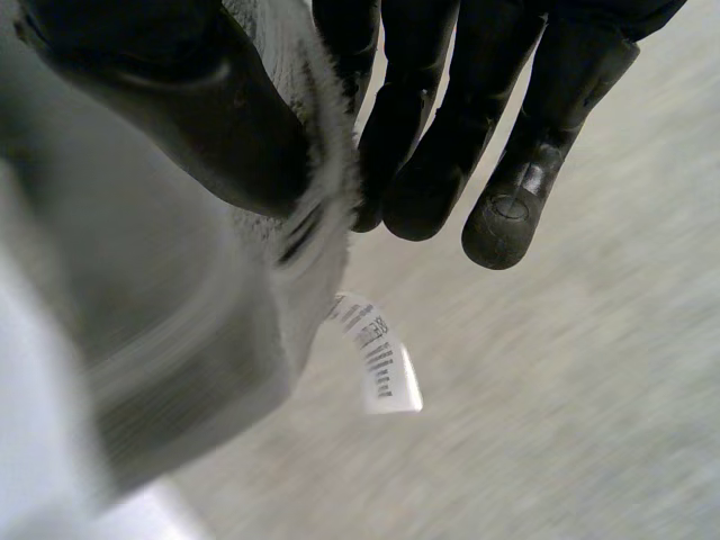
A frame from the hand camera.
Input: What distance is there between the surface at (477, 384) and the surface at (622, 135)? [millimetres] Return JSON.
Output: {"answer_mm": 362}
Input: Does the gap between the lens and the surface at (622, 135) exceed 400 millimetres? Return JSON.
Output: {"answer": true}
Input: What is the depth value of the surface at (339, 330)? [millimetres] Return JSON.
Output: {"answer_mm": 575}
